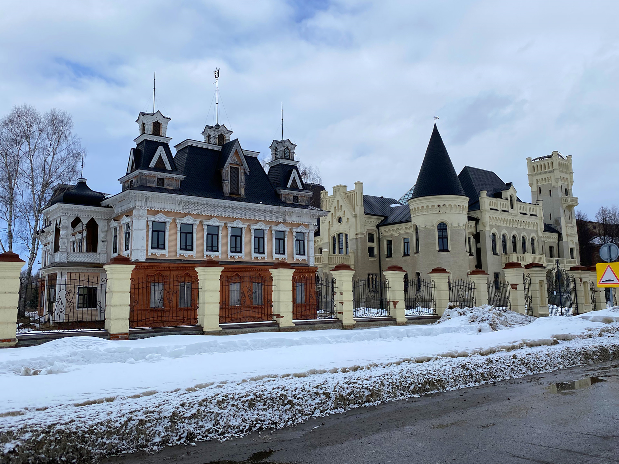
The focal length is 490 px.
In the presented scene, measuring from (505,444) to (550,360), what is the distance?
21.5ft

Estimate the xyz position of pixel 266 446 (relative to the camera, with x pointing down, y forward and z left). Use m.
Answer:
(2.57, 5.84, 0.52)

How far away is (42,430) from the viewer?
564 centimetres

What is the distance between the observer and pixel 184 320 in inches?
910

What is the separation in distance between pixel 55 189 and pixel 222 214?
35.6 ft

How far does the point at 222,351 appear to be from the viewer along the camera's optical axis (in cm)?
1105

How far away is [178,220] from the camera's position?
81.4ft

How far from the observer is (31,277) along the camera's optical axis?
23.5 meters

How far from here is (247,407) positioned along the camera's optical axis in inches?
274

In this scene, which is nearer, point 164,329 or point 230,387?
point 230,387

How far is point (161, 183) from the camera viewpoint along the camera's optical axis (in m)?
25.1

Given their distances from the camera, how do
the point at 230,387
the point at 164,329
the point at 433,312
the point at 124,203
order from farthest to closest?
the point at 124,203, the point at 433,312, the point at 164,329, the point at 230,387

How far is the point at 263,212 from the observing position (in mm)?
27516

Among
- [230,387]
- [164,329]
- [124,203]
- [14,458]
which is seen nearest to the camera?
[14,458]

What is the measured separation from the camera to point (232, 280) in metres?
26.0

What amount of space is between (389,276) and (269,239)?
10.9 m

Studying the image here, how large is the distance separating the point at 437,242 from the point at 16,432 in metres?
32.0

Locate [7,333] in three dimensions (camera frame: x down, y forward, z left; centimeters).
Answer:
(223, 1075, 667)

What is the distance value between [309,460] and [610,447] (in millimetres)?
3352

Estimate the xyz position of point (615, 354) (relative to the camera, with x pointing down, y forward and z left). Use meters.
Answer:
(3.20, 12.67, -7.97)

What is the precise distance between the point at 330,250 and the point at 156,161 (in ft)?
63.6

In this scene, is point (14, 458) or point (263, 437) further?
point (263, 437)

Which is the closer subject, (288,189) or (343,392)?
(343,392)
